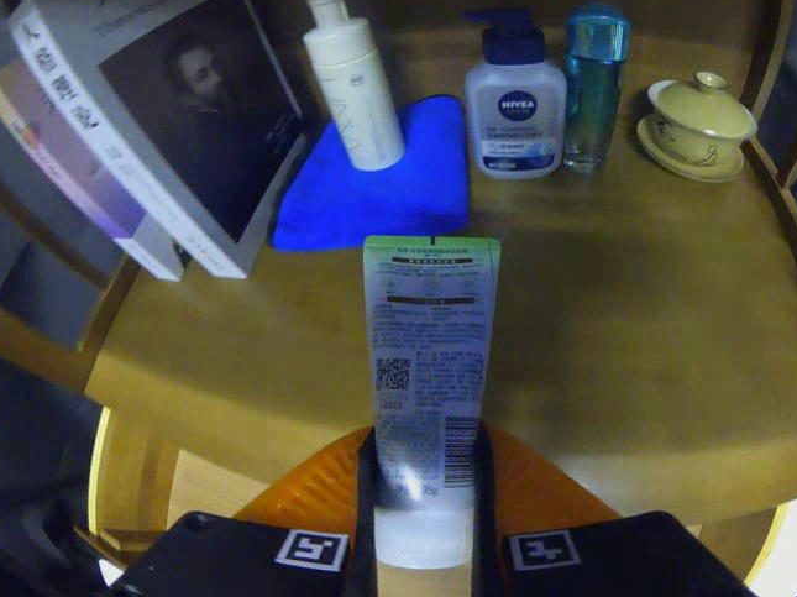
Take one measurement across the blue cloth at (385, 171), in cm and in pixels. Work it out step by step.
True size ≈ 12.6 cm
Edges: (291, 185), (465, 161)
Size in the image = √((465 − 291)² + (185 − 161)²) = 176 px
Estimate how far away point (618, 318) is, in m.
0.208
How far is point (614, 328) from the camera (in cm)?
20.5
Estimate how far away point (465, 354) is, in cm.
11.2
